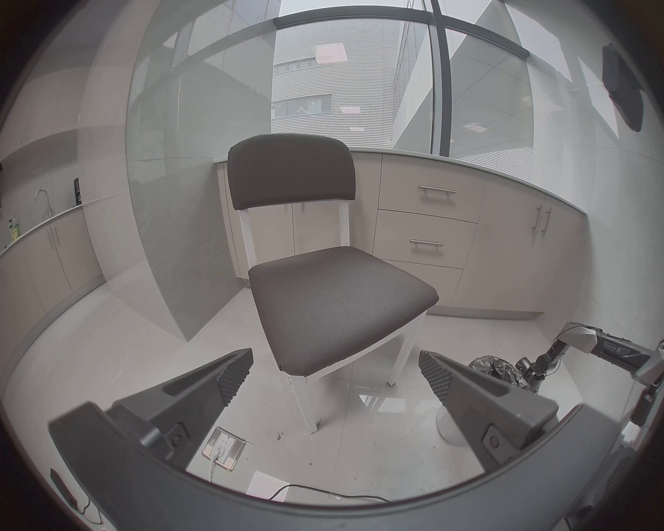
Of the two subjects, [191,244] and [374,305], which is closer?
[374,305]

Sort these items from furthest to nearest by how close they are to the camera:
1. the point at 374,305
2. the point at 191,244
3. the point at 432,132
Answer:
the point at 432,132
the point at 191,244
the point at 374,305

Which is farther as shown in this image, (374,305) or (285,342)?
(374,305)

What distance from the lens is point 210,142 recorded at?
64.7cm

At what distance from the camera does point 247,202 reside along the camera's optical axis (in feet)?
1.38

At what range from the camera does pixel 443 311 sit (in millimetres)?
925

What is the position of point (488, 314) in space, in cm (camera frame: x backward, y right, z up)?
(-87.0, 95.9, -30.5)

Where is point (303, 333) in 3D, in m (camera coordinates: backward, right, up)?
(-0.265, -0.044, -0.106)

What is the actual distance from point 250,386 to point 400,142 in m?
1.52

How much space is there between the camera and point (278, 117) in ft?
3.50

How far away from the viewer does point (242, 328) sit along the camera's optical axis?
81.5 centimetres

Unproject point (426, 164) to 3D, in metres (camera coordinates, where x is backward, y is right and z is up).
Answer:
(-0.586, 0.363, 0.384)

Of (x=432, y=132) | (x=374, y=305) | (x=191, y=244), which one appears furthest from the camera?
(x=432, y=132)

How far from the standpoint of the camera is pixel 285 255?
0.89 m

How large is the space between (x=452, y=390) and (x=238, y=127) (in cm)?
125.0

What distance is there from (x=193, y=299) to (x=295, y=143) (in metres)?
0.80

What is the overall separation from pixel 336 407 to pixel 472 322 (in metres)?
0.91

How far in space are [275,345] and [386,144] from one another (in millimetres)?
1283

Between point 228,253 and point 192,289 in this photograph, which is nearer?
point 192,289

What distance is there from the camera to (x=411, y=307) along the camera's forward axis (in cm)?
33.1

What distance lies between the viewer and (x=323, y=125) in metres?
1.04

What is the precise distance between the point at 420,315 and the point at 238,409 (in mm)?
654

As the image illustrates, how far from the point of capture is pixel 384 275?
43.9 cm
